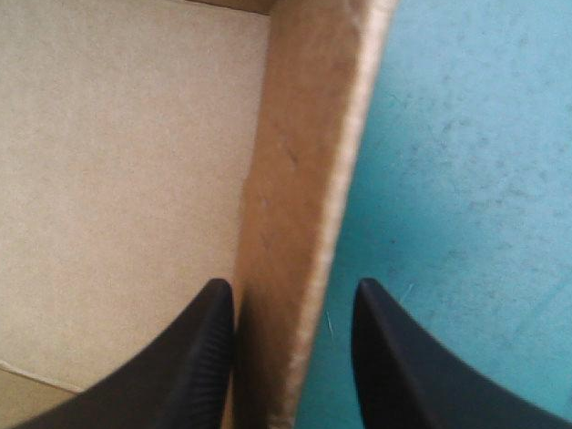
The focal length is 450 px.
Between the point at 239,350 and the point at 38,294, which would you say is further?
the point at 38,294

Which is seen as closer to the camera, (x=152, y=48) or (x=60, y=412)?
(x=60, y=412)

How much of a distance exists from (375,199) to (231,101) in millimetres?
67

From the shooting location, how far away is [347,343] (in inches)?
7.24

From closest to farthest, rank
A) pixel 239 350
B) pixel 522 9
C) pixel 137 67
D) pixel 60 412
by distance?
pixel 60 412
pixel 239 350
pixel 522 9
pixel 137 67

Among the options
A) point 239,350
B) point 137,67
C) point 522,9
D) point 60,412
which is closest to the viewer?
point 60,412

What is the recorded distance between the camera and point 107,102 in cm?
18.1

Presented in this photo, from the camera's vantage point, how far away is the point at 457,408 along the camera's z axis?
0.066m

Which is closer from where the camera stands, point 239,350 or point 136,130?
point 239,350

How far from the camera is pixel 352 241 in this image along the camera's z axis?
0.578 ft

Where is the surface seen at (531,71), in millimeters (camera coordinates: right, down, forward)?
(84, -49, 154)

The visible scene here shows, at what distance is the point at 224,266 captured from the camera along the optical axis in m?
0.186

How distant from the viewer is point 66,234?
194mm

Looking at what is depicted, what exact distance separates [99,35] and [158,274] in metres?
0.100

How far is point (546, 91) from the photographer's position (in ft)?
0.507

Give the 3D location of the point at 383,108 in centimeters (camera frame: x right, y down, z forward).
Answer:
(3.6, -3.9, 16.5)

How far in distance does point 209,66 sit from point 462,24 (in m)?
0.093

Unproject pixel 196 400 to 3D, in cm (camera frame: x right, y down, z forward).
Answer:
(-1.6, 3.2, 8.1)

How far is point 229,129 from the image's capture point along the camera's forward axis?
175 millimetres

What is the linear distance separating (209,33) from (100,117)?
0.185 ft

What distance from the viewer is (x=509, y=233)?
0.542ft

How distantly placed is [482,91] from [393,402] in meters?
0.118

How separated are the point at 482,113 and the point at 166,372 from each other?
5.38 inches
